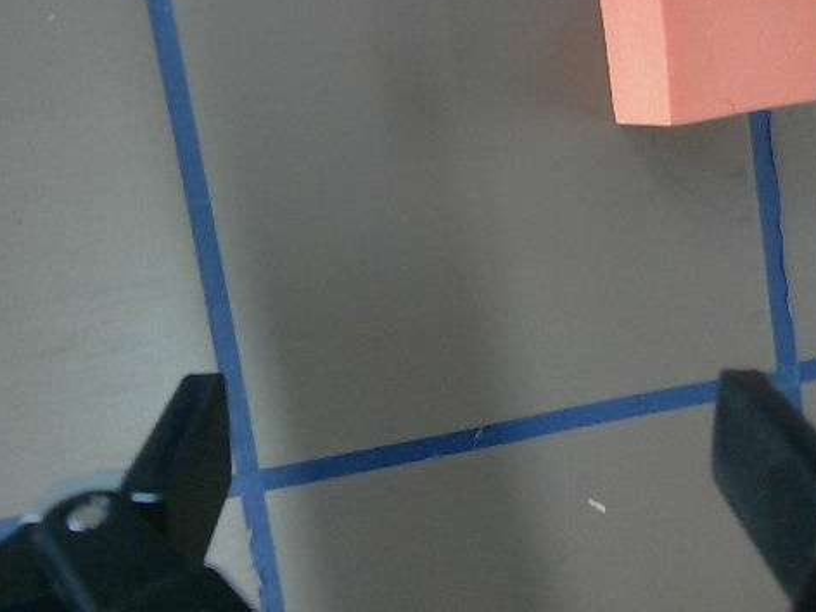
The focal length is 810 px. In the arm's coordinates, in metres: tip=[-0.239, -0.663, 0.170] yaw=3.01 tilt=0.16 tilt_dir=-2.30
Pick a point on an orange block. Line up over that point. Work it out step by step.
Orange block: pixel (718, 19)
Going straight down, the gripper lands at: (411, 253)
Offset right in the image ≈ 0.103 m
Offset up in the image ≈ 0.087 m
Image right, in the arm's axes = (cos(yaw), sin(yaw)) = (cos(3.01), sin(3.01)) = (-0.991, 0.131)
Image up, in the arm's axes = (-sin(yaw), cos(yaw)) = (-0.131, -0.991)
Move = offset right × image right + offset up × image up = 0.103 × (-0.991, 0.131) + 0.087 × (-0.131, -0.991) = (-0.113, -0.073) m
New position = tip + move = (-0.239, -0.663) + (-0.113, -0.073) = (-0.352, -0.736) m
Distance to move = √((-0.113)² + (-0.073)²) = 0.135 m
Lined up before the move (within 0.02 m)? 0.135 ≥ 0.02, so no
